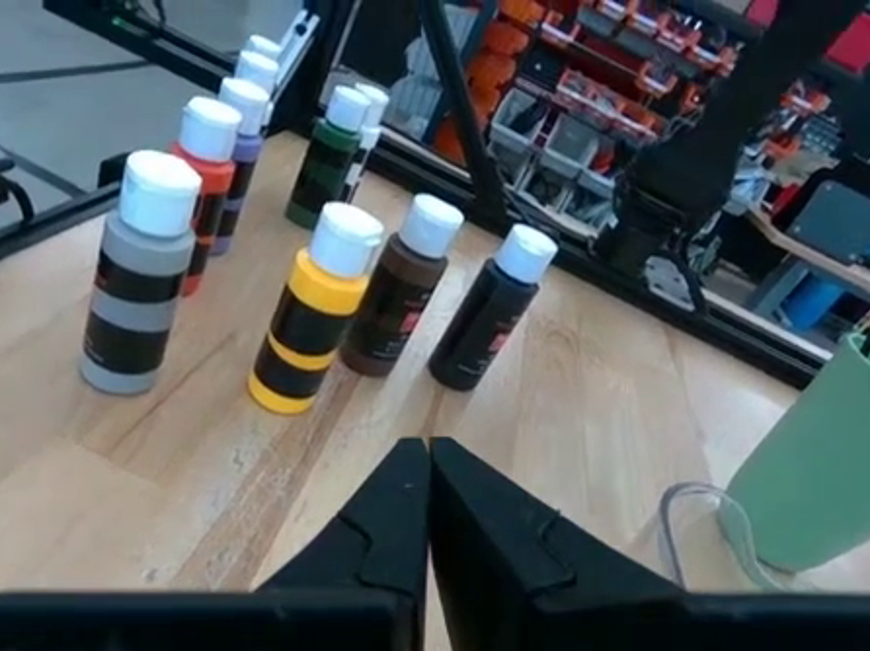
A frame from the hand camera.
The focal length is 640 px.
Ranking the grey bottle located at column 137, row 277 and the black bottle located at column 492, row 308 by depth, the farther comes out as the black bottle.
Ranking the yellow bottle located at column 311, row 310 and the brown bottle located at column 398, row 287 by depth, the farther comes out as the brown bottle.
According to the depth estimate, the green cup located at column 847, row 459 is 31.6 centimetres from the camera.
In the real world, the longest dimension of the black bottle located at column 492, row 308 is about 10.3 centimetres.
